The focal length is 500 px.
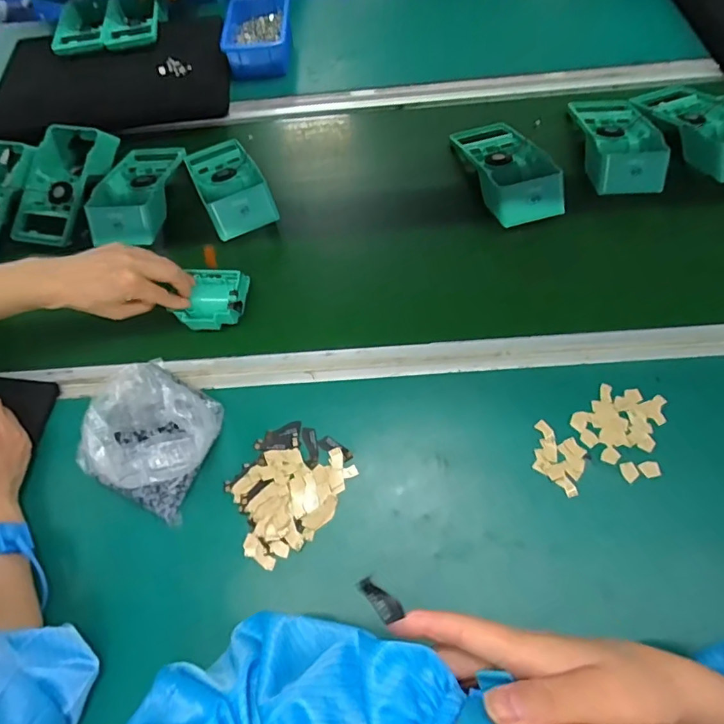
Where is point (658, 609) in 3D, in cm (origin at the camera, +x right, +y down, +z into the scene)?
(24.8, 20.7, 41.5)

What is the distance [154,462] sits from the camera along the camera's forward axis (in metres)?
0.454

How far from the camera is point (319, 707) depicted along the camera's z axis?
252 millimetres

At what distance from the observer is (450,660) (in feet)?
0.951

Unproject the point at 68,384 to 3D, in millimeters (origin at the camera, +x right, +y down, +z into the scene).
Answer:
(-322, 24, 545)

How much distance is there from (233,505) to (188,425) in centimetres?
8.6

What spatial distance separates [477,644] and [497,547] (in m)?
0.152

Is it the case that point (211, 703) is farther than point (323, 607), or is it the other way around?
point (323, 607)

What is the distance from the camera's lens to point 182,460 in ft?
1.482

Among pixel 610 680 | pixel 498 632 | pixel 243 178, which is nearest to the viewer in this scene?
pixel 610 680

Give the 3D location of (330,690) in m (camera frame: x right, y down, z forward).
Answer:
(-0.017, 0.173, 0.262)

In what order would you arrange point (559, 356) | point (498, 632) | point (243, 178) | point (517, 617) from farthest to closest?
1. point (243, 178)
2. point (559, 356)
3. point (517, 617)
4. point (498, 632)

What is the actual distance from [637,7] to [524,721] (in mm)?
1123

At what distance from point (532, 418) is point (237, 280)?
1.139 feet

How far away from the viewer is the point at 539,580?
0.414 meters

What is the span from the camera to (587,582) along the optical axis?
1.362 ft

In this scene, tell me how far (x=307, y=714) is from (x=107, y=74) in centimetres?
89.0

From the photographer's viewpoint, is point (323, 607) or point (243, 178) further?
point (243, 178)

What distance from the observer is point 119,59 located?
2.552 feet

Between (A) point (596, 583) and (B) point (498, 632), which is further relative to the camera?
(A) point (596, 583)

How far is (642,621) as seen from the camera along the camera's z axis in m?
0.407

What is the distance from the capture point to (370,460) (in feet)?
1.552

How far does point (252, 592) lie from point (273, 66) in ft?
2.394
